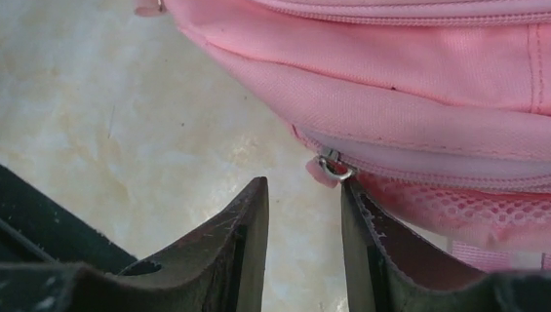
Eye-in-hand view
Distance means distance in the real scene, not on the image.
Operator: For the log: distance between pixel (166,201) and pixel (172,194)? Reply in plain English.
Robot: Pixel (172,194) lies at a distance from pixel (166,201) of about 0.005 meters.
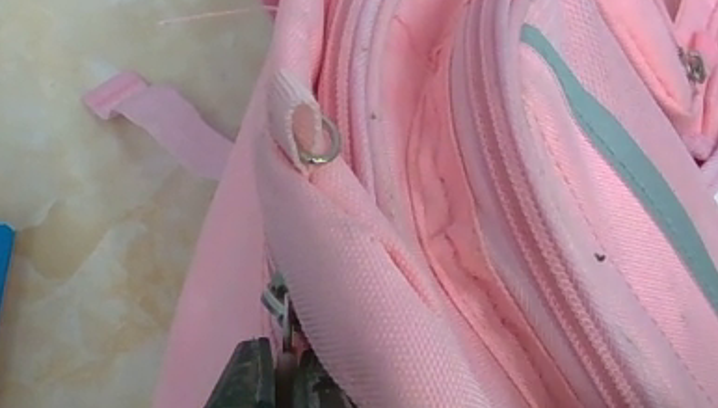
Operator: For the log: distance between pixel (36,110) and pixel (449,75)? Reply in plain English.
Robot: Pixel (449,75) lies at a distance from pixel (36,110) of about 0.225 meters.
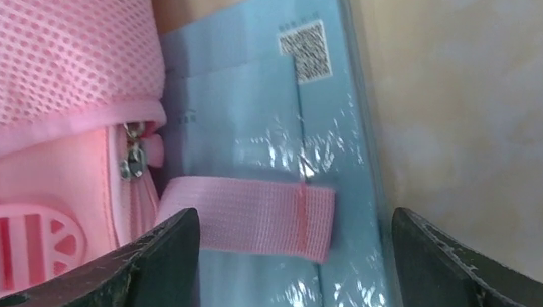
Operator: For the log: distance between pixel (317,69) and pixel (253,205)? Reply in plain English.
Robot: Pixel (253,205) lies at a distance from pixel (317,69) of about 0.053 meters.
